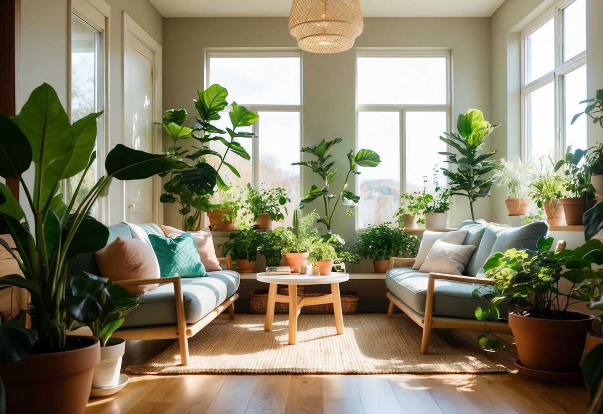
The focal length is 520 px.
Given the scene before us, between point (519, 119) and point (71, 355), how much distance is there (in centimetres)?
485

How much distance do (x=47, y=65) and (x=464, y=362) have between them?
3353 millimetres

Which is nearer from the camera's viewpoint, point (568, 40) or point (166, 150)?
point (568, 40)

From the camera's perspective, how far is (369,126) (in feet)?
19.7

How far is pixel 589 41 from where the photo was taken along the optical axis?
12.5ft

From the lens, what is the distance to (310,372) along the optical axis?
3.11 meters

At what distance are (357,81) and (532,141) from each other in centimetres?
199

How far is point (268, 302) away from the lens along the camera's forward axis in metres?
4.34

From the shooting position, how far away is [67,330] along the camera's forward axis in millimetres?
2375

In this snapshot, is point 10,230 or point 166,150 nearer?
point 10,230

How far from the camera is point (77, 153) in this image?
2.18m

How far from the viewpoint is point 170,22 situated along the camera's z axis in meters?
5.93

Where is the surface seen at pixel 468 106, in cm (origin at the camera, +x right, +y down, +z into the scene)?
(187, -113, 588)

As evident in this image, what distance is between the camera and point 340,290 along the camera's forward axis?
548 centimetres

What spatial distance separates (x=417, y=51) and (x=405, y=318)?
3034 mm

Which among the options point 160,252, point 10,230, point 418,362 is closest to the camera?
point 10,230

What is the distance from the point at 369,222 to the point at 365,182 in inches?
18.2

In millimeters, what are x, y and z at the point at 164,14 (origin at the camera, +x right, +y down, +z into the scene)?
(-1530, -2143, 5840)

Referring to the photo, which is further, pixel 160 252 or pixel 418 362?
pixel 160 252

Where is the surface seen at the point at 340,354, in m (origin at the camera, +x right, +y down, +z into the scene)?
(0.27, 1.00, 3.56)

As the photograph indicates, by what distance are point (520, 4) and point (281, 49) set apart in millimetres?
2524

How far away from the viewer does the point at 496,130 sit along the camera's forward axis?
5.72m

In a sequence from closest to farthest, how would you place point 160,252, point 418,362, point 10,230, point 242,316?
point 10,230 < point 418,362 < point 160,252 < point 242,316
